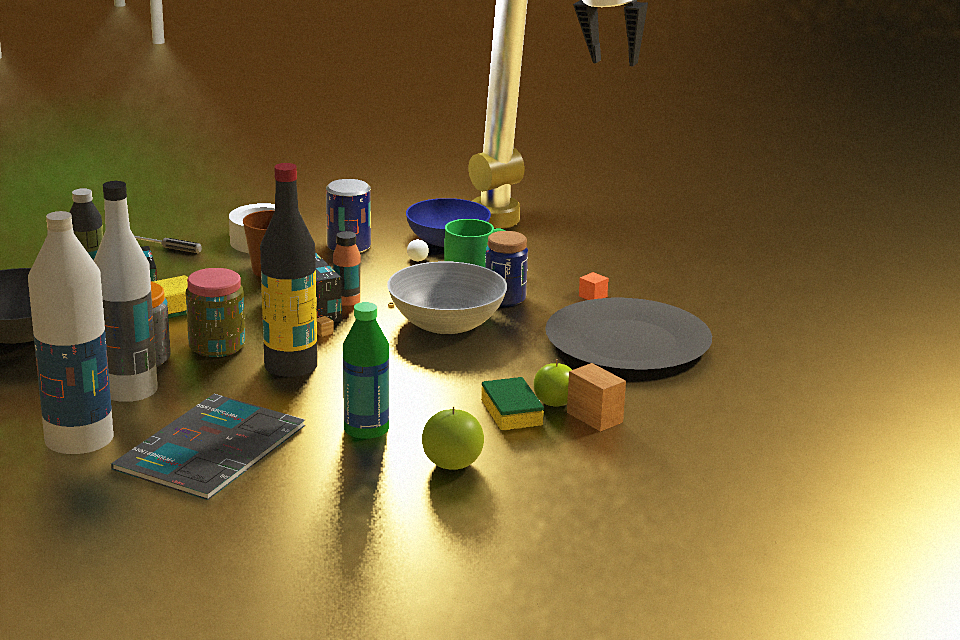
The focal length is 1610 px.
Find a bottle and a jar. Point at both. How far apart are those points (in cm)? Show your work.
Bottle: at (366, 375), depth ≈ 208.1 cm
Jar: at (509, 263), depth ≈ 247.5 cm
Gap in the image plane ≈ 24.9 cm
Depth gap = 247.5 - 208.1 = 39.4 cm
Total distance = √(gap in the image plane² + depth gap²) = √(24.9² + 39.4²) = 46.6 cm
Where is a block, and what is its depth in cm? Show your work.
Pixel: (596, 397)
Edge pixels: (593, 427), (598, 367)
Apparent size = √((598 - 593)² + (427 - 367)²) = 60 px
Actual size ≈ 8.1 cm
Depth = focal length · actual size / apparent size = 1610 · 8.1 / 60 = 217.3 cm
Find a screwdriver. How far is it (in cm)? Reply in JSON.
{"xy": [176, 244], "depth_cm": 267.3}
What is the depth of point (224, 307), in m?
2.292
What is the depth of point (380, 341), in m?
2.078
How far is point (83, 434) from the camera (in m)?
2.056
